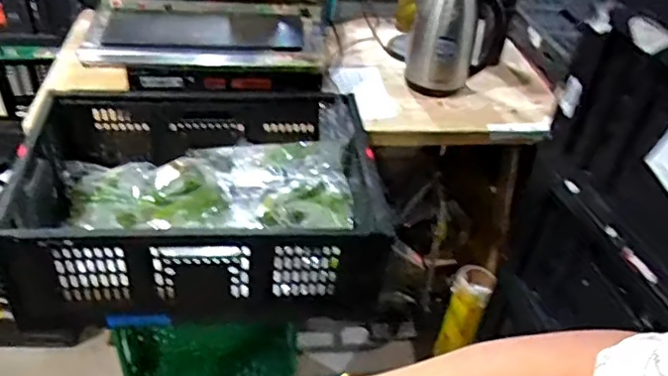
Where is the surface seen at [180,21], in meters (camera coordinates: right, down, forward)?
(-0.307, -0.333, 1.165)

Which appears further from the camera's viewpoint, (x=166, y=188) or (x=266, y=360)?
(x=266, y=360)

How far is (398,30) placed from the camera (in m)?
1.561

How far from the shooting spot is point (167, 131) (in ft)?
3.731

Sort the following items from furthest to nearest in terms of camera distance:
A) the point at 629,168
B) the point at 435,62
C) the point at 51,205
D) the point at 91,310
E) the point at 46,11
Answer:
the point at 46,11, the point at 435,62, the point at 51,205, the point at 91,310, the point at 629,168

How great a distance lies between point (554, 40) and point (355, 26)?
0.512 metres

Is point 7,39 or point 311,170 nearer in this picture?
point 311,170

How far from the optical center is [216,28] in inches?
45.65

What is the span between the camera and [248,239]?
0.875 metres

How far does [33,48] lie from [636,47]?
142.3cm

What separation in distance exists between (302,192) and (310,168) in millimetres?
52

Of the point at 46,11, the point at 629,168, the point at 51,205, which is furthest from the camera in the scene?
the point at 46,11

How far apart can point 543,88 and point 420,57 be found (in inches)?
11.64

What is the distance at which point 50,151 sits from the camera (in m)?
1.025

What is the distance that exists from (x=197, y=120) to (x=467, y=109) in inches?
22.66

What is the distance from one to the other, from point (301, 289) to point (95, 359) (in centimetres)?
78.0

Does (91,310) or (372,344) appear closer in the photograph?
(91,310)

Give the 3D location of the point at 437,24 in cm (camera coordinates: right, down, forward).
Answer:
(22.3, -35.2, 126.3)

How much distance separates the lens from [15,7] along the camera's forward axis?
4.724 ft

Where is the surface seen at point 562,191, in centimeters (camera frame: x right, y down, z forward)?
(27.7, 0.5, 71.9)

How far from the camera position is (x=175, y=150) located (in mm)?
1151

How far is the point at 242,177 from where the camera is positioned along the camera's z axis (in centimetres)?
120.8

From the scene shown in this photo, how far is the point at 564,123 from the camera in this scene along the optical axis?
69.8 cm
